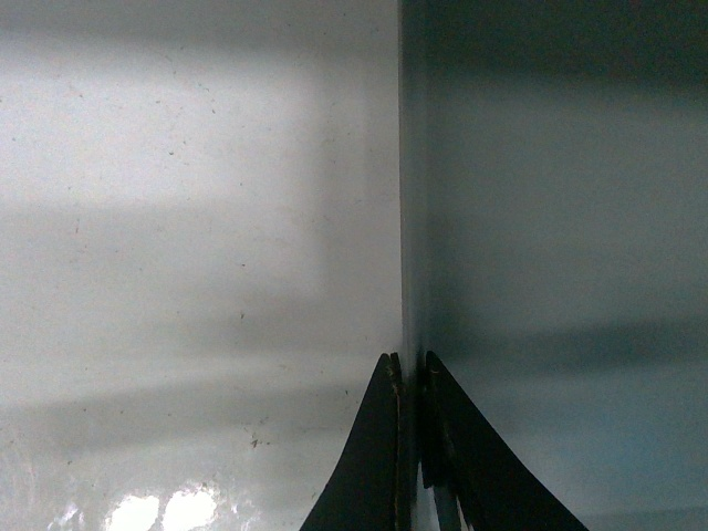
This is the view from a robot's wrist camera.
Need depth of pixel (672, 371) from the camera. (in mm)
Depth: 115 mm.
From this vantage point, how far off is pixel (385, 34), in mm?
100 mm or so.
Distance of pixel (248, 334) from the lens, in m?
The camera is 0.099 m from pixel (248, 334).
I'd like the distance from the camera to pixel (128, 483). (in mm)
98 mm from the camera.
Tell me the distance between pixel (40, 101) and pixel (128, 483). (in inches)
Somewhere around 3.3 in.
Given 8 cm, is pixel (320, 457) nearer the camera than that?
No.
